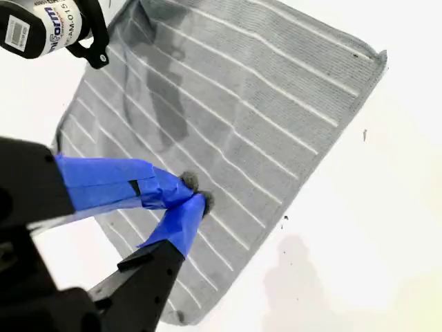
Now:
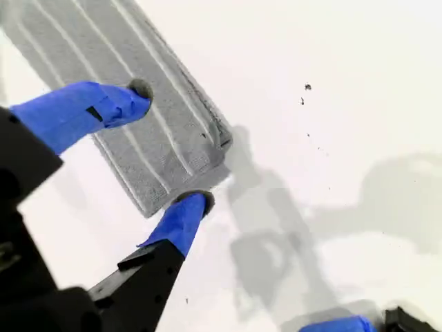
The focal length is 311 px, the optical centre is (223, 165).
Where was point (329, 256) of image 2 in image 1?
out of view
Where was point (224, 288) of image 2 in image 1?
out of view
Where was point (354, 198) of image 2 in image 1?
out of view
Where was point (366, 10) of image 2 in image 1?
[337, 199]
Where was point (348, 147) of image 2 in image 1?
[320, 296]
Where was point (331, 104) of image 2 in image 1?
[310, 258]
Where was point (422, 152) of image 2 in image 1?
[376, 313]
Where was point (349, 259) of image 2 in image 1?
out of view
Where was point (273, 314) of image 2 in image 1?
out of view
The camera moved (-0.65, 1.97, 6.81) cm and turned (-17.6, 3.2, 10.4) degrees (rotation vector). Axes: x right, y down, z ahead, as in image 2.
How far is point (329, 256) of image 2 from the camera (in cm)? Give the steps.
Match in image 1: out of view, so can't triangulate
Depth by eye ≈ 19.3 cm
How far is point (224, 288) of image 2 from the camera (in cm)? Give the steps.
Match in image 1: out of view, so can't triangulate
Depth by eye ≈ 21.4 cm
